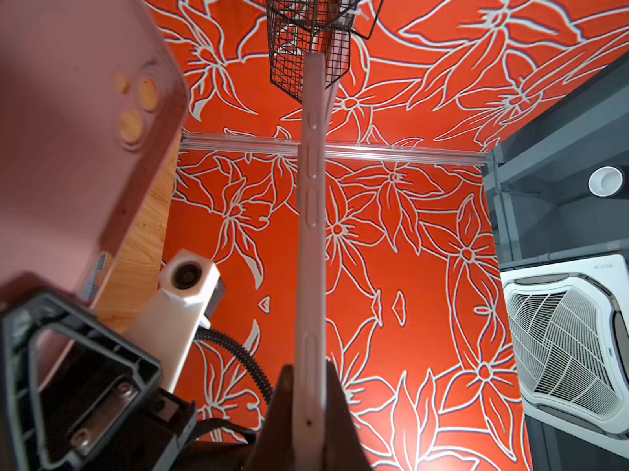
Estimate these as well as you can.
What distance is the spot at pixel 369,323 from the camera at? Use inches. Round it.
29in
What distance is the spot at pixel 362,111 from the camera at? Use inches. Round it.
27in
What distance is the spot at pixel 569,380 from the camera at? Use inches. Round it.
67in
